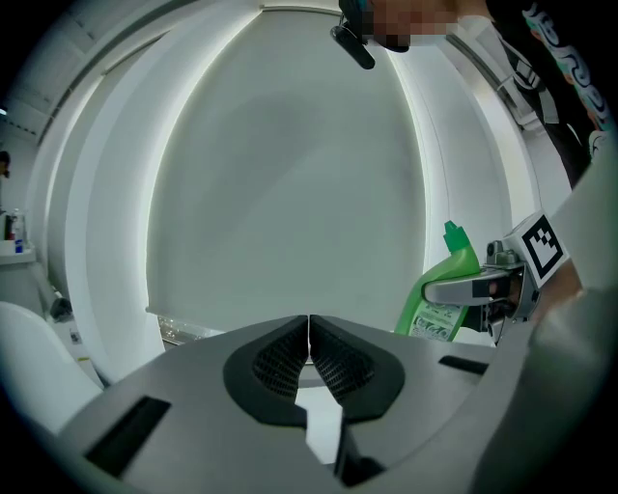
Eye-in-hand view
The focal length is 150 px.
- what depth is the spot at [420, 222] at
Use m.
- 0.360 m
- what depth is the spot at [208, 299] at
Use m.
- 0.305 m
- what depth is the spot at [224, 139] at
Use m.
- 0.294 m
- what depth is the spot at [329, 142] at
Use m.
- 0.323 m
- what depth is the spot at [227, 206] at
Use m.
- 0.304 m
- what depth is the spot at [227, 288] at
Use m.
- 0.310 m
